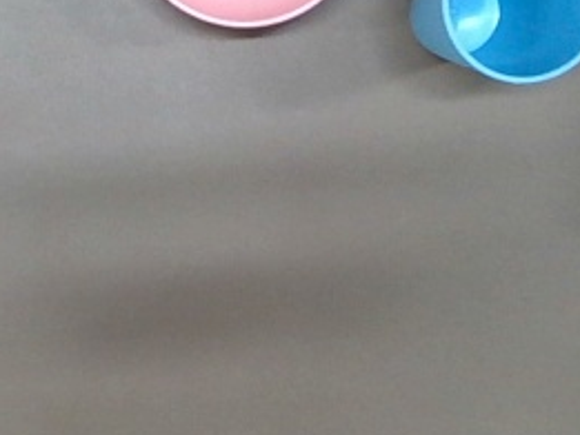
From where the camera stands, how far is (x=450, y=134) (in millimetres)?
560

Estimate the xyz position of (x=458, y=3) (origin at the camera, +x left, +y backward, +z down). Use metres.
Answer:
(-0.101, -0.541, -0.131)

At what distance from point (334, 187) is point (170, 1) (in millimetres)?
162

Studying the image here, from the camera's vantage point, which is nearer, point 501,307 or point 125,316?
point 125,316

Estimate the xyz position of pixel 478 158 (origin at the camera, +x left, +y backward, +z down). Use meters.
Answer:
(-0.116, -0.565, -0.038)

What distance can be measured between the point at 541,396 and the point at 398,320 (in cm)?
10.7

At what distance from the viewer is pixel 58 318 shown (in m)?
0.541

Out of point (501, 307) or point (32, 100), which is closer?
point (32, 100)

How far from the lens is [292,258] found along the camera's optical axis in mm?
558

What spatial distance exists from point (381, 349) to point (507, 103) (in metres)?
0.175

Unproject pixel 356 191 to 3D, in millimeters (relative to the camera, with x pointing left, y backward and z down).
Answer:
(-40, -557, -17)

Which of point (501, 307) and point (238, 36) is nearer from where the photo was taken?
point (238, 36)

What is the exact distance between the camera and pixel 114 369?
0.552 meters

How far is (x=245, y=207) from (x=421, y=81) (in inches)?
5.28

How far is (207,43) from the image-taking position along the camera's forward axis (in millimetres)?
527

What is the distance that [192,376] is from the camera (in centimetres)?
56.0

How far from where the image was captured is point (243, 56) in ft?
1.744

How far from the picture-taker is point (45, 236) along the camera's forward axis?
531mm

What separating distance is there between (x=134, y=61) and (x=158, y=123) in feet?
0.136

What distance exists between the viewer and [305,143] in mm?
547

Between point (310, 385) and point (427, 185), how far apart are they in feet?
0.488
